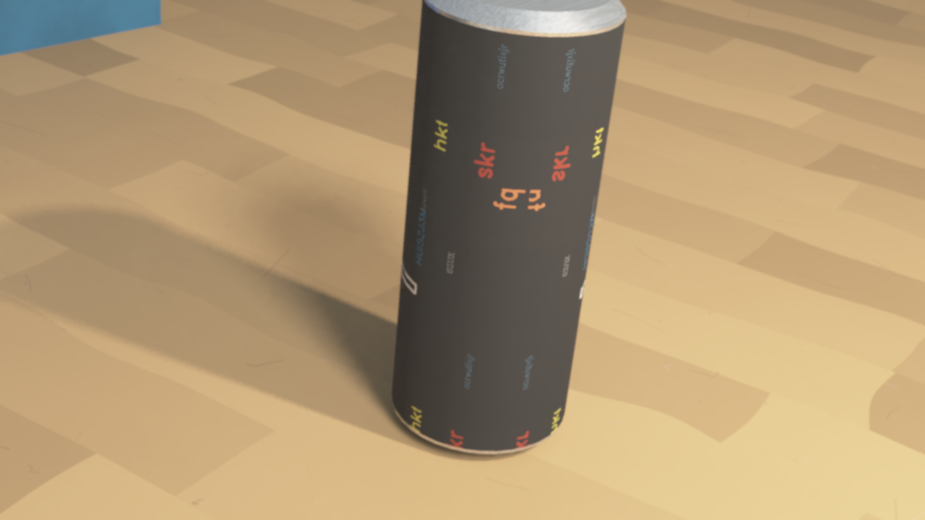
Kindly provide the distance between the spot at (x=424, y=292) and the can seen at (x=501, y=215). Report lengths in centimetres.
Answer: approx. 3.6 cm
Let me know the depth of the can seen at (x=501, y=215). Report lengths in centimetres.
Answer: approx. 33.2 cm
Not the pixel distance, the real one: how far is the spot at (x=501, y=3) from the spot at (x=463, y=349) in centimetres?
Answer: approx. 9.6 cm
What's the depth of the spot at (x=561, y=15) in this frame in centimetres?
Answer: approx. 31.2 cm
Please report the distance between the lens and the spot at (x=285, y=231). Report lengths in centimetres.
Answer: approx. 48.9 cm
Estimate depth: the spot at (x=685, y=252). Report lengths in centimetres.
Answer: approx. 50.4 cm
How far into the scene is the spot at (x=392, y=357), counting from the camera in centimetres?
Answer: approx. 41.6 cm
Estimate how far from the lens the spot at (x=501, y=3) is. Report lengths in centimetres.
Answer: approx. 31.4 cm
